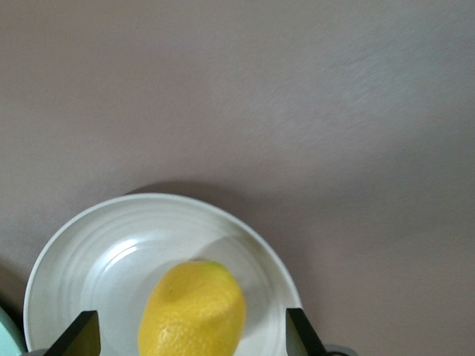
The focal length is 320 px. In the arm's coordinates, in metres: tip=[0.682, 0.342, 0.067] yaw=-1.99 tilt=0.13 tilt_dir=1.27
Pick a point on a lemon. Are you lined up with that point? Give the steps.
Lemon: at (193, 320)
Spot straight below the gripper: (202, 291)
Gap right in the picture: about -0.003 m
Gap up in the picture: about -0.012 m
Picture right, in the arm's axes = (cos(yaw), sin(yaw)) = (cos(-1.99), sin(-1.99)) = (-0.407, -0.913)
Picture up, in the arm's axes = (-sin(yaw), cos(yaw)) = (0.913, -0.407)
Move = gap right * picture right + gap up * picture up = -0.003 * (-0.407, -0.913) + (-0.012) * (0.913, -0.407) = (-0.010, 0.008) m
Goal = tip + move = (0.682, 0.342) + (-0.010, 0.008) = (0.672, 0.350) m
Distance to move = sqrt((-0.010)^2 + 0.008^2) = 0.013 m
Lined up (within 0.02 m)? 0.013 < 0.02, so yes
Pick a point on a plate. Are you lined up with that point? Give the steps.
Plate: at (102, 264)
Spot straight below the gripper: (202, 291)
Gap right in the picture: about -0.081 m
Gap up in the picture: about 0.001 m
Picture right, in the arm's axes = (cos(yaw), sin(yaw)) = (cos(-1.99), sin(-1.99)) = (-0.407, -0.913)
Picture up, in the arm's axes = (-sin(yaw), cos(yaw)) = (0.913, -0.407)
Move = gap right * picture right + gap up * picture up = -0.081 * (-0.407, -0.913) + 0.001 * (0.913, -0.407) = (0.034, 0.074) m
Goal = tip + move = (0.682, 0.342) + (0.034, 0.074) = (0.716, 0.416) m
Distance to move = sqrt(0.034^2 + 0.074^2) = 0.081 m
Lined up (within 0.02 m)? 0.081 >= 0.02, so no
